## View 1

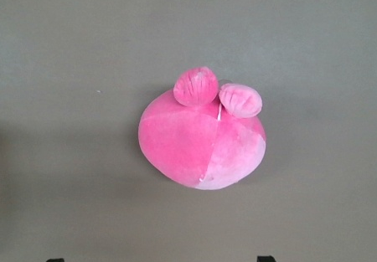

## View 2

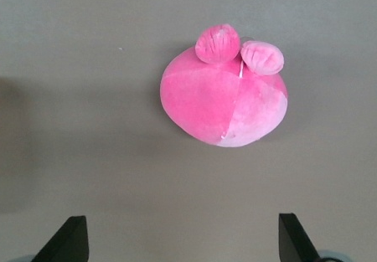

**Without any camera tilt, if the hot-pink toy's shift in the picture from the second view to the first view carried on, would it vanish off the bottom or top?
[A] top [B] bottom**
B

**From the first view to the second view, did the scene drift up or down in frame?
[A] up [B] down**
A

